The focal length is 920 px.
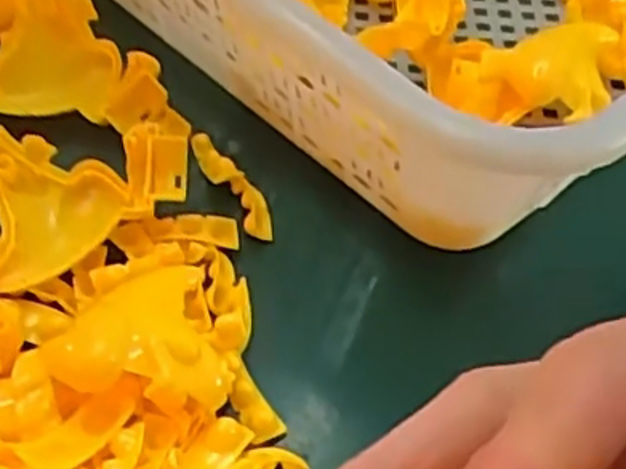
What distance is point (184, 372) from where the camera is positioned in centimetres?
25.7

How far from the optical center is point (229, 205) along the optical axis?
13.47 inches

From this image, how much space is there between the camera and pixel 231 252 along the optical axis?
1.046ft

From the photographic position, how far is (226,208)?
13.51 inches

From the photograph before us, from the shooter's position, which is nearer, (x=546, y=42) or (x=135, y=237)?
(x=135, y=237)

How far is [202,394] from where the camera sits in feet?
0.845

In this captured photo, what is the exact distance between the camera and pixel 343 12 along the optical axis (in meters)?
0.399

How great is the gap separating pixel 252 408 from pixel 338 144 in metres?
0.099

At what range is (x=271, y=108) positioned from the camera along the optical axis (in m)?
0.346

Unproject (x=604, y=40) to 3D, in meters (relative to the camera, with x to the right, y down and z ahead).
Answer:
(0.119, -0.079, 0.383)

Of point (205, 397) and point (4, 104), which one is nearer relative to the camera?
point (205, 397)

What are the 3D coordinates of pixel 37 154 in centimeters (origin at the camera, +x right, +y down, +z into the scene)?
(-9.6, -2.8, 32.2)

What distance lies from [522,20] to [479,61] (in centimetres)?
7.1

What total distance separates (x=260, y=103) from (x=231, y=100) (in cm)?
2.1

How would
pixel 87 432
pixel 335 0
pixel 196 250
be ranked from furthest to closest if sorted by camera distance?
pixel 335 0, pixel 196 250, pixel 87 432

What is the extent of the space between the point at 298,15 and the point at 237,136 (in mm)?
100

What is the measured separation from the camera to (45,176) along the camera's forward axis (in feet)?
1.060

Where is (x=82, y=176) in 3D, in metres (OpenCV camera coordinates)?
(-0.082, -0.020, 0.326)

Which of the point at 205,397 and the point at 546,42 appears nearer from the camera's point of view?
the point at 205,397

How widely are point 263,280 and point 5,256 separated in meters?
0.114

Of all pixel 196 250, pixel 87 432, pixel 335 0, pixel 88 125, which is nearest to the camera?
pixel 87 432

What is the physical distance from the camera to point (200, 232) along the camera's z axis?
317 millimetres

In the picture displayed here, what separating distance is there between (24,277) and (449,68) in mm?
184
